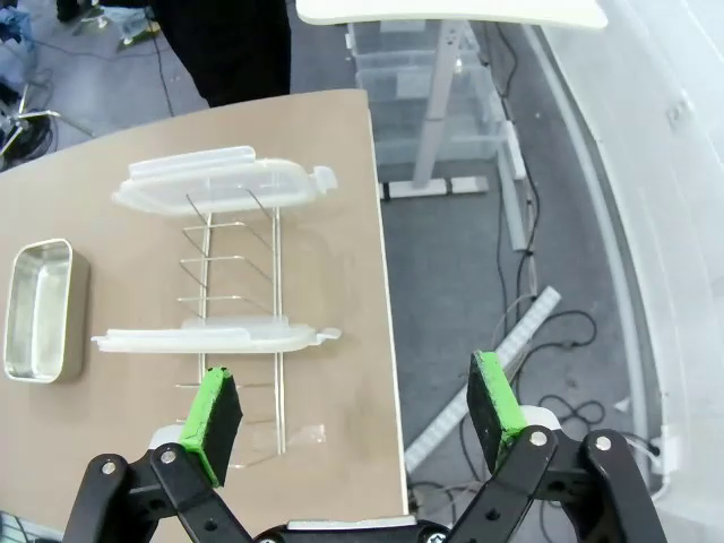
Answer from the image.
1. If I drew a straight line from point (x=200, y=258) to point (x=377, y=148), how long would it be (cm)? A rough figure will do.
Around 115 cm, point to point.
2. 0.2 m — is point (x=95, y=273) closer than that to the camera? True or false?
false
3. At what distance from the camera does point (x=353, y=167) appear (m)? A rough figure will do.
About 0.50 m from the camera.
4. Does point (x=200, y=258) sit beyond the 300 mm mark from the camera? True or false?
true
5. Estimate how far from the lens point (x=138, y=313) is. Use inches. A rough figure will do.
The depth is 18 in.
